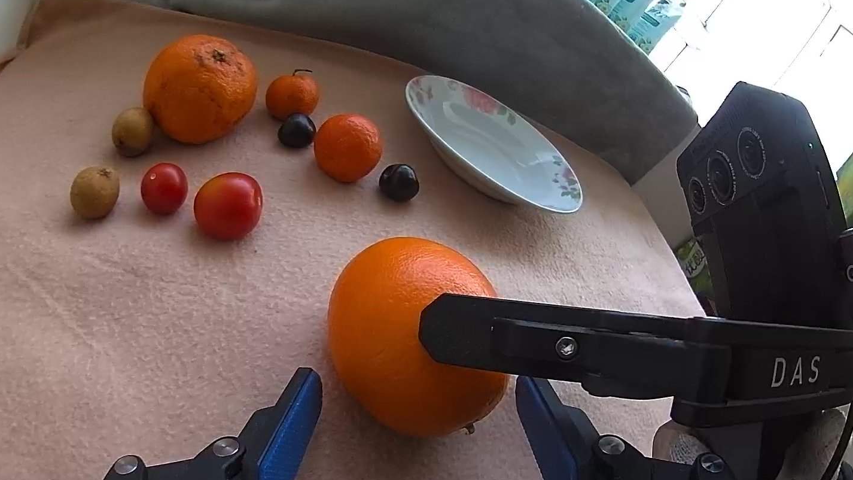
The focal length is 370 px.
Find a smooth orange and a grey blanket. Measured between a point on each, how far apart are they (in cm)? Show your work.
Smooth orange: pixel (383, 291), depth ≈ 11.1 cm
Grey blanket: pixel (472, 10), depth ≈ 28.3 cm
Difference across the image ≈ 26.8 cm
Depth difference = 28.3 − 11.1 = 17.2 cm
Straight-line distance = √(difference across the image² + depth difference²) = √(26.8² + 17.2²) = 31.8 cm
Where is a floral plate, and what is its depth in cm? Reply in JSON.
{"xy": [489, 145], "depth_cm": 32.7}
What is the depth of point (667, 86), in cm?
38.6
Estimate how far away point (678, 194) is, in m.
0.588
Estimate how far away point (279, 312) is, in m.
0.143
